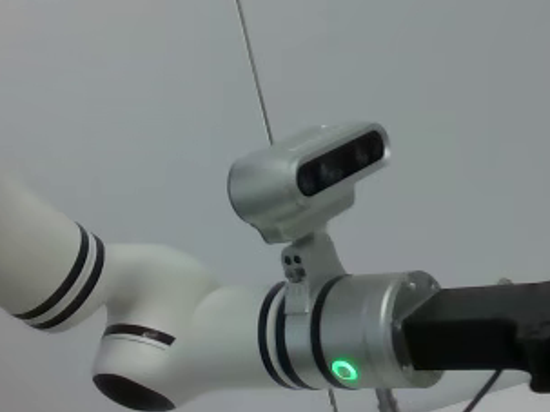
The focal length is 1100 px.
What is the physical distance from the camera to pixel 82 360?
2.947ft

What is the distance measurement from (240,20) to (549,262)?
0.34 meters

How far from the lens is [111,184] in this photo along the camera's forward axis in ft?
2.94

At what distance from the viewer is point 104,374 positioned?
0.66 meters

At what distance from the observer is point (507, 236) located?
957mm

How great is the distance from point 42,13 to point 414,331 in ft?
1.49

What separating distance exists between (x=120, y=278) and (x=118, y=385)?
0.211 ft

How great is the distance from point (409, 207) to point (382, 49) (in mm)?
138

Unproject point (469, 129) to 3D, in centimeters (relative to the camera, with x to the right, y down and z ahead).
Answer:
(16.9, -6.6, 94.7)

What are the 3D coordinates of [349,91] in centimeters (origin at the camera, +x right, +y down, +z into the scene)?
(6.3, -9.7, 92.7)

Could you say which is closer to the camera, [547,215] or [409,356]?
[409,356]

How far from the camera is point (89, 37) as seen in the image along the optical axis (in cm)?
88.9

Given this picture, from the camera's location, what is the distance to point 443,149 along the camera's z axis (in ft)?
3.10

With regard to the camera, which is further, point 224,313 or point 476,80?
point 476,80

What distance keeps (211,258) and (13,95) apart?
0.20 metres

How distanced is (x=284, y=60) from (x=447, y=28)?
0.484 feet

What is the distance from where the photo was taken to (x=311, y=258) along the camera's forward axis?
61.8 cm

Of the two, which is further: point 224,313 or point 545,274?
point 545,274

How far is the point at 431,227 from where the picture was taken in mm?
944

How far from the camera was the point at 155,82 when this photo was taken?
899 millimetres

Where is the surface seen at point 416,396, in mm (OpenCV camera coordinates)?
(123, 165, 957)
